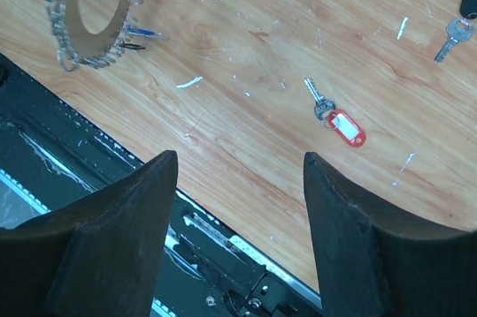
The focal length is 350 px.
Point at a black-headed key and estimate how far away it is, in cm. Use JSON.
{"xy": [469, 3], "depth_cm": 36.6}
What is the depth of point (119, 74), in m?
0.425
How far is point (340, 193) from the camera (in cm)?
9.6
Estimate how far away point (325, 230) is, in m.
0.105
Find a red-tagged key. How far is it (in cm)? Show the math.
Location: (343, 126)
Edge pixels: (331, 112), (362, 143)
Apparent size = sqrt((362 - 331)**2 + (143 - 112)**2) = 44 px
Real size ~ 4.8 cm
Depth = focal length * real size / apparent size = 350 * 4.8 / 44 = 38.2 cm
